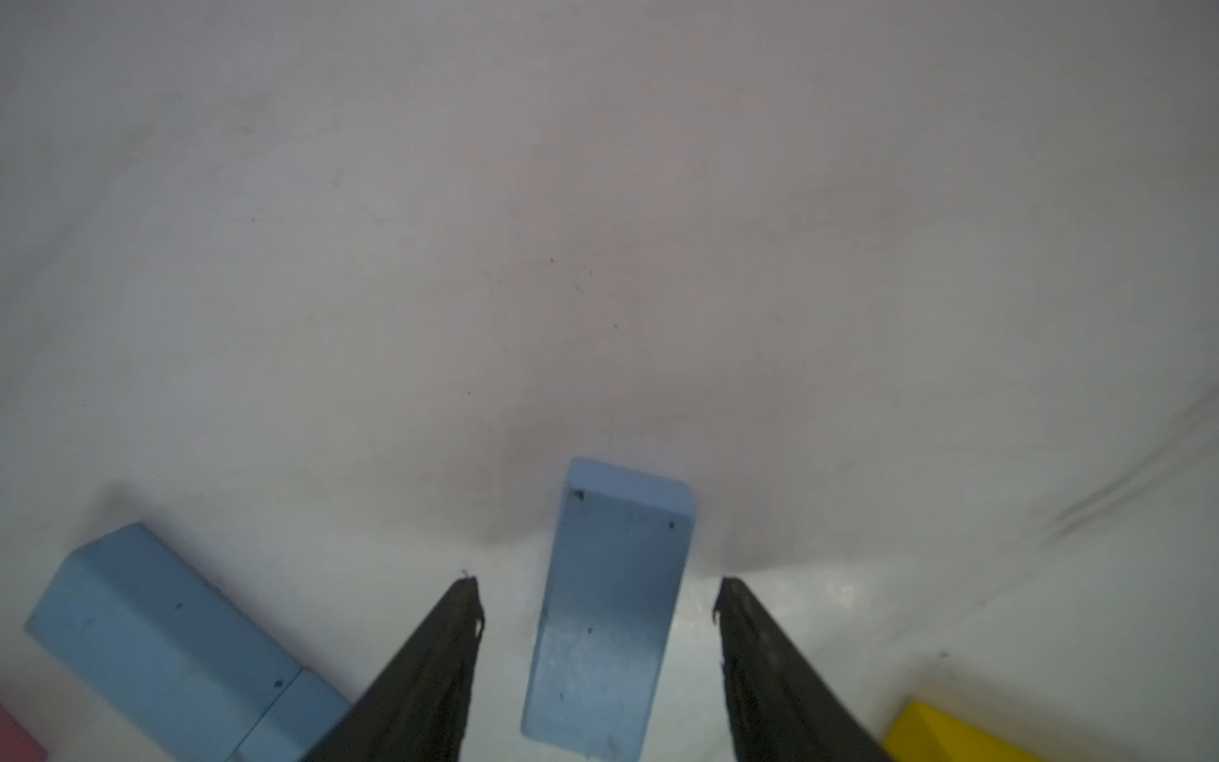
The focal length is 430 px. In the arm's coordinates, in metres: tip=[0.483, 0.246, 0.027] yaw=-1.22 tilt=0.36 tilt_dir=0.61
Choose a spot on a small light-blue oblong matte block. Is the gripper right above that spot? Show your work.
Small light-blue oblong matte block: at (613, 594)
Where the gripper would land: (598, 609)
Error right in the picture ~ 0.003 m
Error up in the picture ~ 0.005 m
Picture right, in the arm's axes = (cos(yaw), sin(yaw)) = (cos(-1.22), sin(-1.22)) = (0.344, -0.939)
Picture up, in the arm's axes = (-sin(yaw), cos(yaw)) = (0.939, 0.344)
Move = error right * picture right + error up * picture up = 0.003 * (0.344, -0.939) + 0.005 * (0.939, 0.344) = (0.006, -0.001) m
Target = tip + move = (0.483, 0.246) + (0.006, -0.001) = (0.489, 0.245) m
Length of the move = sqrt(0.006**2 + (-0.001)**2) = 0.006 m
Lined up (within 0.02 m)? 0.006 < 0.02, so yes
